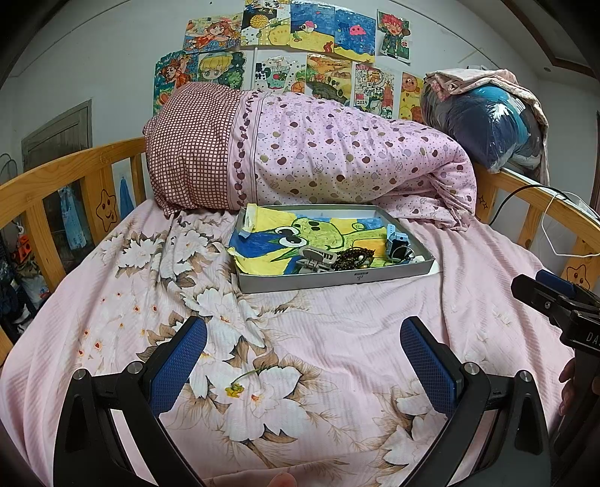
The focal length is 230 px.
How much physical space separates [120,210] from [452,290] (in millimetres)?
1544

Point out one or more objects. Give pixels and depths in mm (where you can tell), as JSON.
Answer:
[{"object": "gray tray", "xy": [338, 279], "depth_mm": 343}, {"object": "bead bracelet", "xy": [354, 257]}]

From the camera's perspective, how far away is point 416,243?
43.6cm

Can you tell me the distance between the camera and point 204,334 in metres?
0.104

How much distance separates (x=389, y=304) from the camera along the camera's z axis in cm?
31.8

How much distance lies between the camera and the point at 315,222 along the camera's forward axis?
534mm

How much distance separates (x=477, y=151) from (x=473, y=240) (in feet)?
0.951

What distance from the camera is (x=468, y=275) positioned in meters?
0.365

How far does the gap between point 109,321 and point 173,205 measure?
371mm

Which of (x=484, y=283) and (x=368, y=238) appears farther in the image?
(x=368, y=238)

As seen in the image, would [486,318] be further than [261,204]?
No

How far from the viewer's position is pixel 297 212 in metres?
0.539

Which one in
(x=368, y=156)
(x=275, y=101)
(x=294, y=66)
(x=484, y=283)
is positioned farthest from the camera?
(x=294, y=66)

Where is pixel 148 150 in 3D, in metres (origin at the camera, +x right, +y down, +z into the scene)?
(-0.406, -0.273, 0.469)

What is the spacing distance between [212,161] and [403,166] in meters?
0.443

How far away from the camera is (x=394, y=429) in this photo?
0.156 metres

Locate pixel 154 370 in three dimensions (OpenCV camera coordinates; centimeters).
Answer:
(-5.3, 4.3, 6.2)

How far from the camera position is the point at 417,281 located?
363 millimetres
